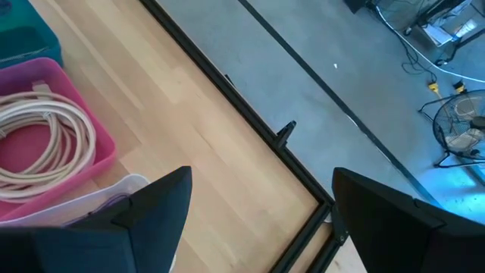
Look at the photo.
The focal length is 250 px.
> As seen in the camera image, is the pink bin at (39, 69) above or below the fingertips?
above
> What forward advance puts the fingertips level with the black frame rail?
0.374 meters
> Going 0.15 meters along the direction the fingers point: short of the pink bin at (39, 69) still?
yes
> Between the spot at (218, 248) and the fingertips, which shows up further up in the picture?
the fingertips
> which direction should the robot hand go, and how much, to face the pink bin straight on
0.321 meters left, then 0.018 meters up
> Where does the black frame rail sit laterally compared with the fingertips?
0.058 meters right
